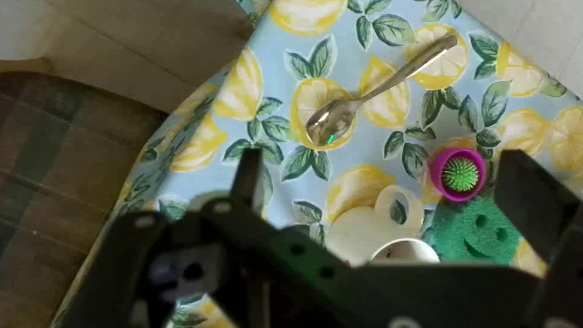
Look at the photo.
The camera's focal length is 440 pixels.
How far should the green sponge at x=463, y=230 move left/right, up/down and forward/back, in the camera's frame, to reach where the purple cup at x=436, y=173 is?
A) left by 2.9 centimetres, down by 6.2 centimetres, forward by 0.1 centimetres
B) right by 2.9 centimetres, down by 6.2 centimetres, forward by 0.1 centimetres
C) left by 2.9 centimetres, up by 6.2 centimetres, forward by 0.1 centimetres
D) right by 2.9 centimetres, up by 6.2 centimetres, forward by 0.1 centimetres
C) left by 2.9 centimetres, up by 6.2 centimetres, forward by 0.1 centimetres
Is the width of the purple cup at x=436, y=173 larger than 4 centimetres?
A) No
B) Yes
B) Yes
